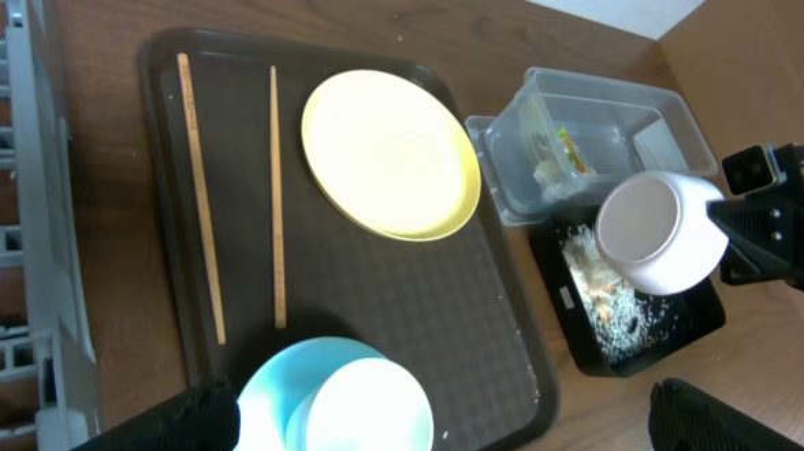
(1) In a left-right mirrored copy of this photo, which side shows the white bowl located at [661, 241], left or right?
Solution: left
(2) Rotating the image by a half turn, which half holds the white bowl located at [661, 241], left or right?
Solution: left
